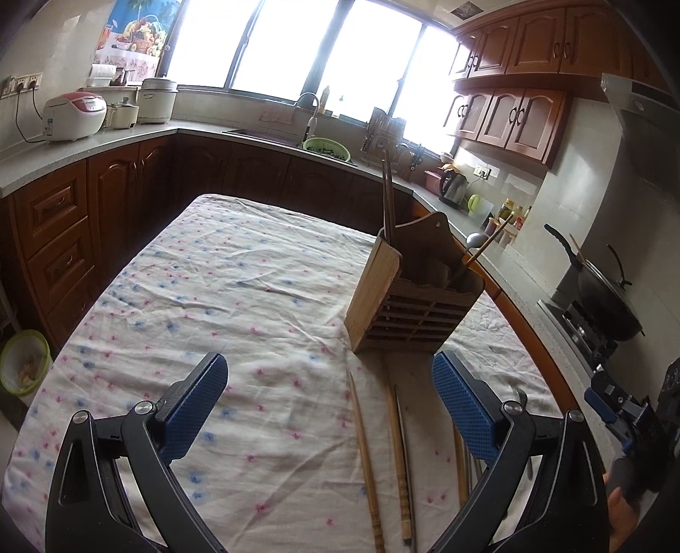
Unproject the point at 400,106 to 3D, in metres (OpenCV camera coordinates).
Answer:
(0.611, -1.428, 1.771)

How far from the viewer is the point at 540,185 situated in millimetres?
1023

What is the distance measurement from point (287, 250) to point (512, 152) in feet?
4.232

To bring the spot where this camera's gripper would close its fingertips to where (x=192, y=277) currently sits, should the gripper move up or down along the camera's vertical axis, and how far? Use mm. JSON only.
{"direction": "up", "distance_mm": 38}

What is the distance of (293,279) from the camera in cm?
41.1

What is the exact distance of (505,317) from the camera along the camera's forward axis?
628 millimetres

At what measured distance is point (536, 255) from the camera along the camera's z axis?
0.829m

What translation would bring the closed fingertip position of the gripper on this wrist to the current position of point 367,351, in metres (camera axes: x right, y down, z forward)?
(0.053, 0.059, 0.202)

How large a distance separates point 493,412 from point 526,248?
1170 millimetres

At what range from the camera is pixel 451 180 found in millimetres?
1445

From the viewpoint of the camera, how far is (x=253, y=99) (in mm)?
1552

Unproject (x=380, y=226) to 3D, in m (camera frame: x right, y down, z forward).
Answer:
(0.317, -0.313, 1.532)

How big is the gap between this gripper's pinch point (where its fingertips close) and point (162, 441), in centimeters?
9.0

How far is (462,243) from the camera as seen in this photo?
0.901 m

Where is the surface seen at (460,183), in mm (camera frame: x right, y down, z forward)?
(853, -613, 1441)

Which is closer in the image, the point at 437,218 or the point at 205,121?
the point at 437,218

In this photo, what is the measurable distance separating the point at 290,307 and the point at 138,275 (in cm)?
22.2

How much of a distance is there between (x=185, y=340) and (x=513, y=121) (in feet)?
5.230

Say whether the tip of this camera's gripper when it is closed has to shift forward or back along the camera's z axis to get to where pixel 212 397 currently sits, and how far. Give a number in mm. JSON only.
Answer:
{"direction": "back", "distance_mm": 39}

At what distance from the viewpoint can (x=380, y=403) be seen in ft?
0.883

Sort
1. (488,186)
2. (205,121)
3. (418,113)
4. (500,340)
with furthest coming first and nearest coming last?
1. (418,113)
2. (205,121)
3. (488,186)
4. (500,340)

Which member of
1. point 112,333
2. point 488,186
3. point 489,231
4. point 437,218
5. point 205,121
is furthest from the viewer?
point 205,121

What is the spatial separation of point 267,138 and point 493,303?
1.621 meters

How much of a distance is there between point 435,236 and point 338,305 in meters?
0.173

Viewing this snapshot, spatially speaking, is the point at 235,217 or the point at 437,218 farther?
the point at 235,217

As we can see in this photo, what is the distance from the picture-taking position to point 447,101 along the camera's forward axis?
159.5cm

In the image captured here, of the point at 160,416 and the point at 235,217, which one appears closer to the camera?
the point at 160,416
